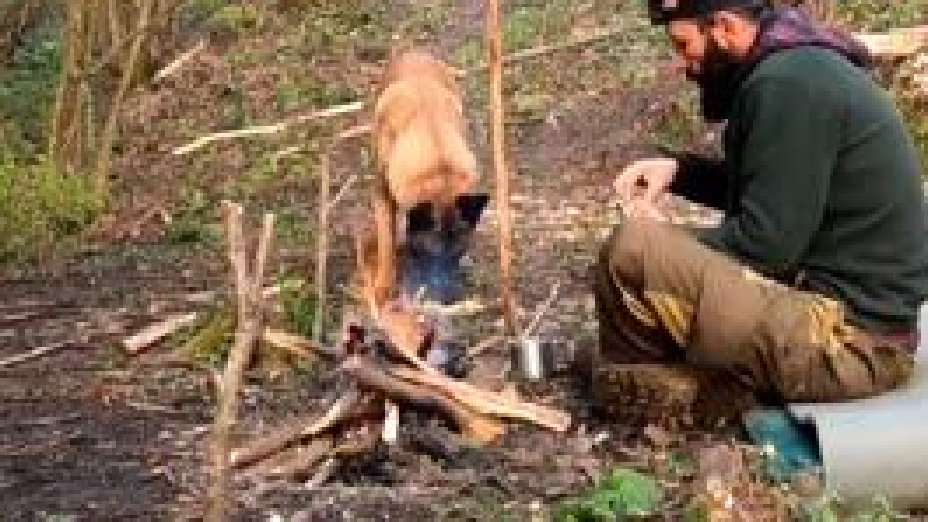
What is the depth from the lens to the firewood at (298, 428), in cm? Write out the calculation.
Opposite edges: (231, 468), (363, 396)
Real size across the line of sight ≈ 43.0 cm
Size in the image = √((363 - 231)² + (468 - 396)²) = 150 px
Focal length ≈ 1450 px
Distance from the camera = focal length × real size / size in the image = 1450 × 43.0 / 150 = 415.7 cm
